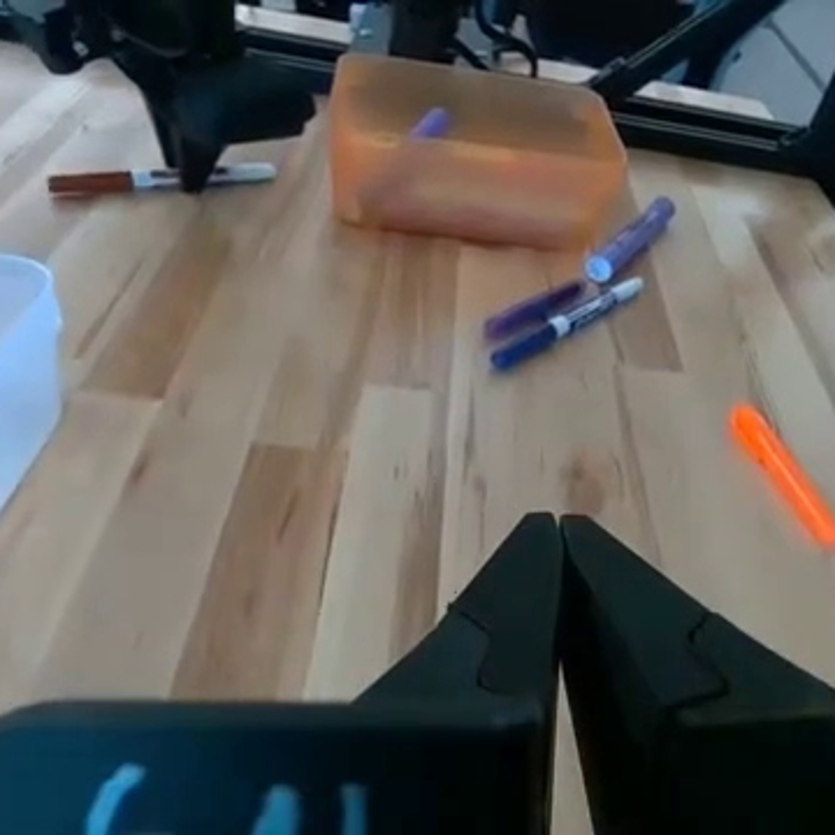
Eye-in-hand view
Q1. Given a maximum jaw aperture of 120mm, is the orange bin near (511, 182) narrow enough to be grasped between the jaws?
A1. No.

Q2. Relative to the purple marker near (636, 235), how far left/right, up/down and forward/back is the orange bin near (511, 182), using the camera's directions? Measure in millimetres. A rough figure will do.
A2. left by 86, up by 21, back by 47

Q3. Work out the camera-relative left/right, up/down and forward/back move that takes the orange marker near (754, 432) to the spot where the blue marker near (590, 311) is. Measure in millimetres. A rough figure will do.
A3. left by 79, up by 71, forward by 55

